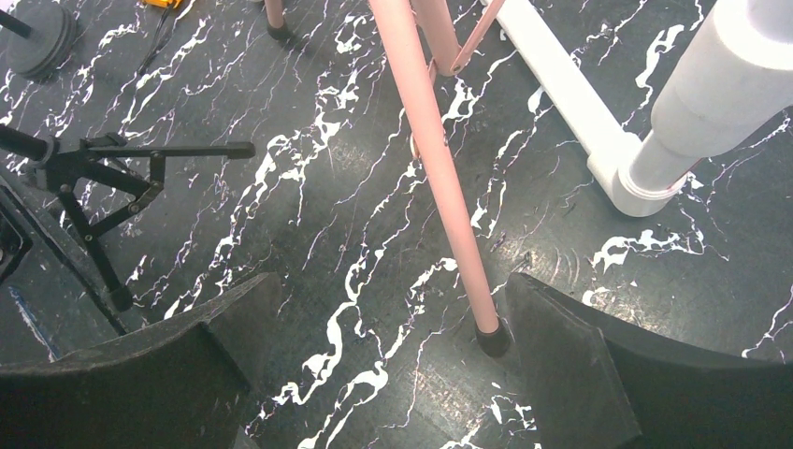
Which of left or right would make the claim 'the black tripod feet at (494, 341) isn't on the gripper's ___' the truth, judging by the camera view?
Answer: left
Sorting the black stand pole at (62, 166) and the black tripod feet at (494, 341) by pixel row counted from the top, largest first, which ends up first in the list: the black stand pole at (62, 166) or the black tripod feet at (494, 341)?
Answer: the black tripod feet
Does a tool sliding straight from the black tripod feet at (494, 341) to the black stand pole at (62, 166) move toward the image's right edge?
Answer: no
